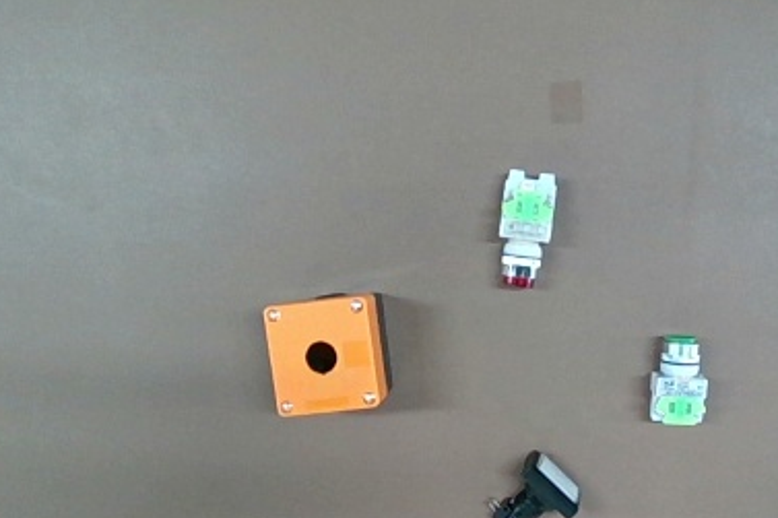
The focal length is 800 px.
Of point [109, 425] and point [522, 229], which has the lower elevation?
point [109, 425]
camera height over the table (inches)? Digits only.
23.6
